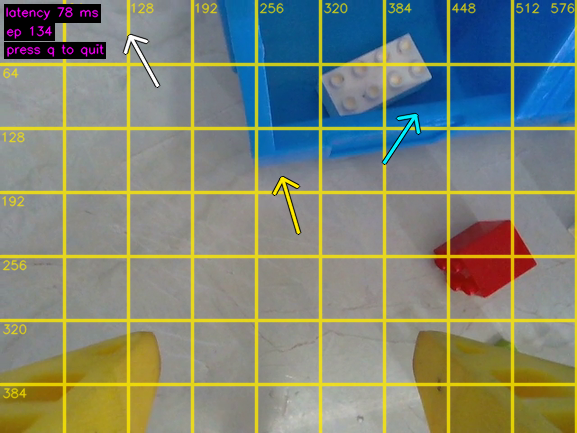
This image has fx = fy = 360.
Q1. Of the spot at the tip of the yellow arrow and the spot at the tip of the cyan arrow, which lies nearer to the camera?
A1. The spot at the tip of the cyan arrow

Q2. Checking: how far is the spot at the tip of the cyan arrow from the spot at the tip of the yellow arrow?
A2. Approx. 9.0 centimeters

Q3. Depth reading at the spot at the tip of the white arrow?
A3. Approx. 23.4 centimeters

